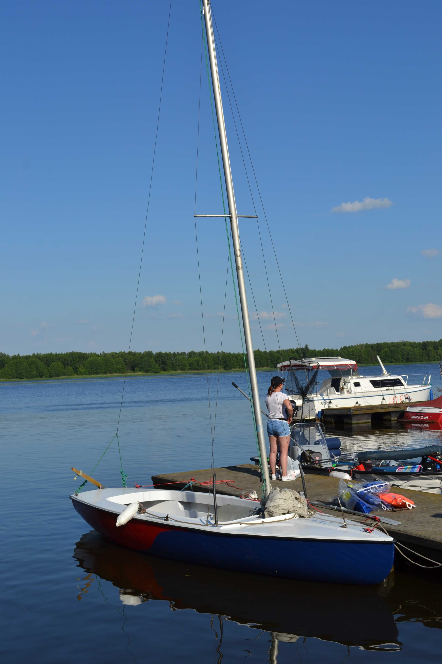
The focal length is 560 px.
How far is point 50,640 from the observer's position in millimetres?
7141

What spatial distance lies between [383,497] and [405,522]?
3.14 ft

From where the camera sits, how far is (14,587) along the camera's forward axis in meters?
8.94

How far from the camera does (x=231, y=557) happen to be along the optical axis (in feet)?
27.8

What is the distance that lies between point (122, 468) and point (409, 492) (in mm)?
10958

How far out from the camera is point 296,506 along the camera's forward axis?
8625 mm

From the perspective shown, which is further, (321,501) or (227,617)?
(321,501)

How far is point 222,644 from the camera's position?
6824 millimetres

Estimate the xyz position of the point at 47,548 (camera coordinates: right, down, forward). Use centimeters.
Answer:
(-336, 419, 1094)

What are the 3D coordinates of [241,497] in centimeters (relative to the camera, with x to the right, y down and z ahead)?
(39, 312, 1066)

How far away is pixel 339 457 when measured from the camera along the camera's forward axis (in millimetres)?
14383

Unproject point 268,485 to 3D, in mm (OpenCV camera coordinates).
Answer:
(751, 2426, 8898)

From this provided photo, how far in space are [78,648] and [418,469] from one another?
797 cm

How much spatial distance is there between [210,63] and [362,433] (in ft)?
81.5

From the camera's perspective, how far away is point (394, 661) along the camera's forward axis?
6215 mm

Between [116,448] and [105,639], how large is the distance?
710 inches

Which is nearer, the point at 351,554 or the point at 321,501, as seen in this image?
the point at 351,554

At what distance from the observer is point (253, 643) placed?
22.3ft

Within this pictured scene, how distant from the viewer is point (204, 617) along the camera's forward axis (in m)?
7.57

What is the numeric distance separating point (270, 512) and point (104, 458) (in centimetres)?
1468
